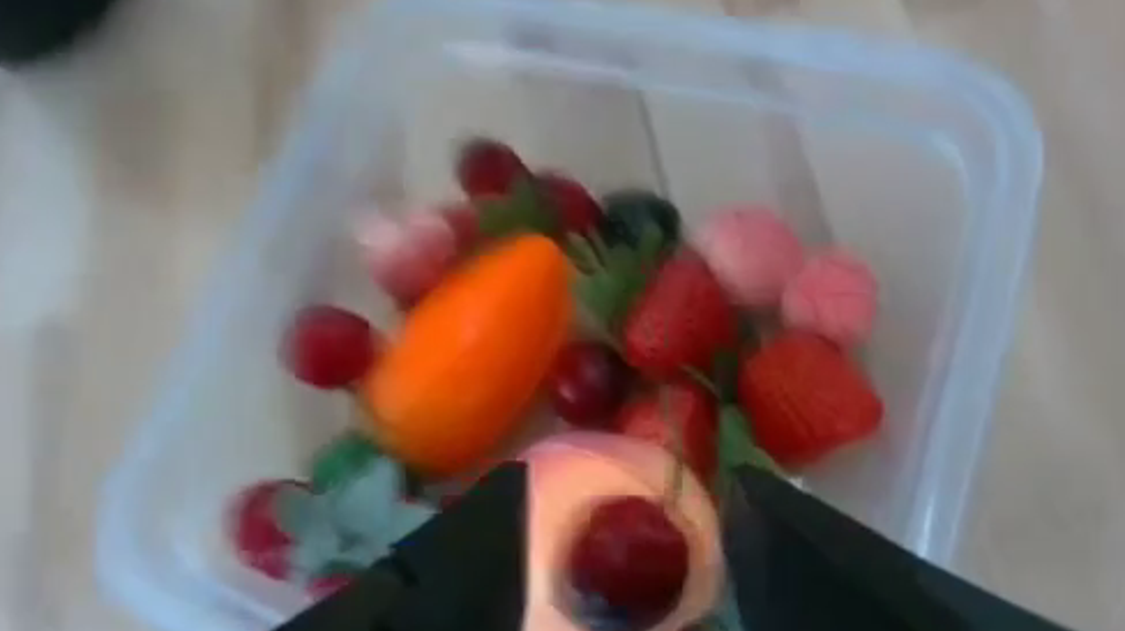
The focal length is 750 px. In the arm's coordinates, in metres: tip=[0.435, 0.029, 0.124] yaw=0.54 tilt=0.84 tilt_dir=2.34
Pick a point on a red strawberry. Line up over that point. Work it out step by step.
Red strawberry: at (812, 404)
Where the gripper would land: (696, 608)
Gap right in the picture ≈ 0.036 m
Gap up in the picture ≈ 0.046 m
Picture right, in the arm's axes = (cos(yaw), sin(yaw)) = (cos(0.54), sin(0.54)) = (0.858, 0.514)
Picture up, in the arm's axes = (-sin(yaw), cos(yaw)) = (-0.514, 0.858)
Move = gap right * picture right + gap up * picture up = 0.036 * (0.858, 0.514) + 0.046 * (-0.514, 0.858) = (0.007, 0.058) m
Target = tip + move = (0.435, 0.029) + (0.007, 0.058) = (0.442, 0.087) m
Distance to move = sqrt(0.007^2 + 0.058^2) = 0.058 m
Lined up already (within 0.02 m)? 0.058 >= 0.02, so no
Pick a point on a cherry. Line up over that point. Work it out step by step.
Cherry: at (591, 376)
Where the gripper would land: (696, 608)
Gap right in the picture ≈ -0.023 m
Gap up in the picture ≈ 0.059 m
Picture right, in the arm's axes = (cos(yaw), sin(yaw)) = (cos(0.54), sin(0.54)) = (0.858, 0.514)
Picture up, in the arm's axes = (-sin(yaw), cos(yaw)) = (-0.514, 0.858)
Move = gap right * picture right + gap up * picture up = -0.023 * (0.858, 0.514) + 0.059 * (-0.514, 0.858) = (-0.050, 0.039) m
Target = tip + move = (0.435, 0.029) + (-0.050, 0.039) = (0.385, 0.068) m
Distance to move = sqrt((-0.050)^2 + 0.039^2) = 0.063 m
Lined up already (within 0.02 m)? 0.063 >= 0.02, so no
